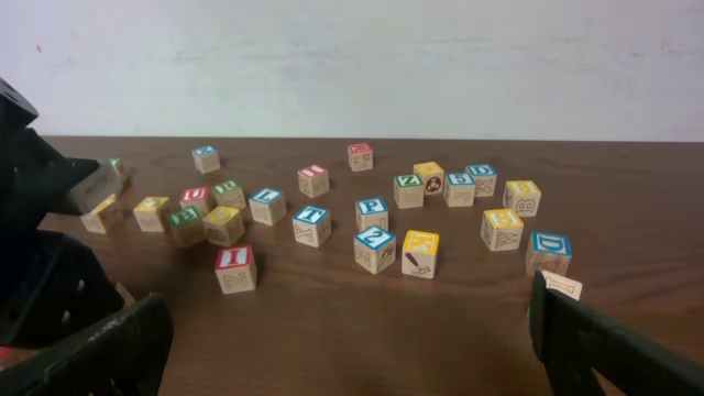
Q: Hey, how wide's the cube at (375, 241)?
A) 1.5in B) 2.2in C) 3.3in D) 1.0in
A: A)
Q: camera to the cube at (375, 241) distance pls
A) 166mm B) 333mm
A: B)
